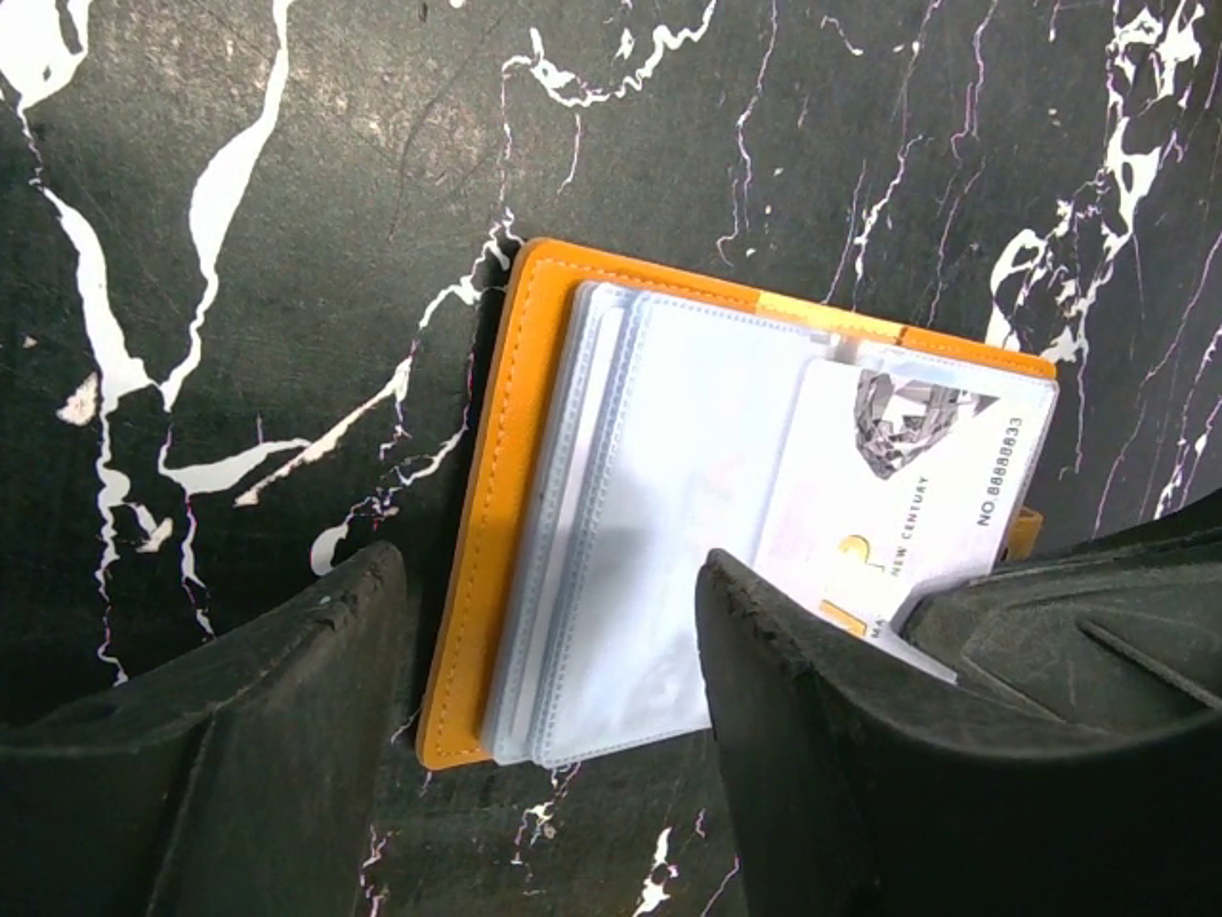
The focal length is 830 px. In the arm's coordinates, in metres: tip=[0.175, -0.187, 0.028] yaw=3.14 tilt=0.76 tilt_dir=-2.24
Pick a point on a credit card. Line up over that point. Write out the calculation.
Credit card: at (907, 497)
Going straight down, the gripper lands at: (531, 555)
Offset right in the picture: about 0.085 m
Offset up in the picture: about 0.001 m
Picture right, in the arm's axes = (cos(yaw), sin(yaw)) = (cos(3.14), sin(3.14)) = (-1.000, 0.002)
Picture up, in the arm's axes = (-sin(yaw), cos(yaw)) = (-0.002, -1.000)
Move = offset right * picture right + offset up * picture up = 0.085 * (-1.000, 0.002) + 0.001 * (-0.002, -1.000) = (-0.085, -0.001) m
Target = tip + move = (0.175, -0.187) + (-0.085, -0.001) = (0.090, -0.188) m
Distance to move = sqrt((-0.085)^2 + (-0.001)^2) = 0.085 m
Lined up before the move (within 0.02 m)? 0.085 >= 0.02, so no
